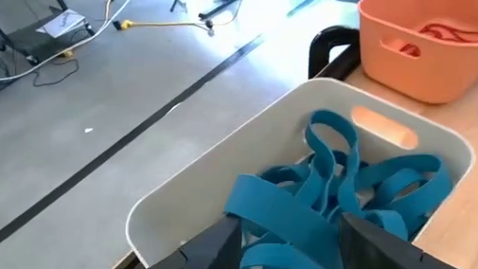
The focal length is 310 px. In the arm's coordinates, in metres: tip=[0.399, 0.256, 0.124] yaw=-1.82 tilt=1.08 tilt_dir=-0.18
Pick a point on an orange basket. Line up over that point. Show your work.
Orange basket: at (435, 41)
Going straight down, the gripper lands at: (293, 229)
Offset right in the picture ≈ 0.143 m
Offset up in the picture ≈ 0.218 m
Picture right, in the arm's axes = (cos(yaw), sin(yaw)) = (cos(-1.82), sin(-1.82)) = (-0.247, -0.969)
Picture up, in the arm's axes = (-sin(yaw), cos(yaw)) = (0.969, -0.247)
Move = offset right · picture right + offset up · picture up = 0.143 · (-0.247, -0.969) + 0.218 · (0.969, -0.247) = (0.176, -0.192) m
New position = tip + move = (0.399, 0.256) + (0.176, -0.192) = (0.575, 0.064) m
Length of the move = √(0.176² + (-0.192)²) = 0.260 m
Lined up before the move (within 0.02 m)? 0.260 ≥ 0.02, so no
